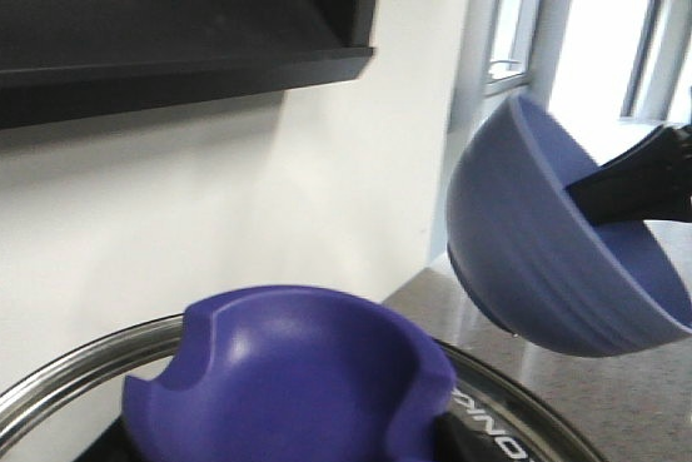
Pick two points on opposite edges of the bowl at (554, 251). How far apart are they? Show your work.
Actual size ≈ 12.4 cm
Opposite edges: (467, 148), (632, 353)
Size in the image = √((632 - 467)² + (353 - 148)²) = 263 px
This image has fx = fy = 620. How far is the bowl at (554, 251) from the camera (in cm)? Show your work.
Depth = focal length × actual size / size in the image = 620 × 12.4 / 263 = 29.2 cm
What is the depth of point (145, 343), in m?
0.19
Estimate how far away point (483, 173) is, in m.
0.30
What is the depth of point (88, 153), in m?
0.35
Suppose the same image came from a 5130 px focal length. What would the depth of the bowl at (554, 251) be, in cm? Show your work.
Depth = focal length × actual size / size in the image = 5130 × 12.4 / 263 = 241.9 cm
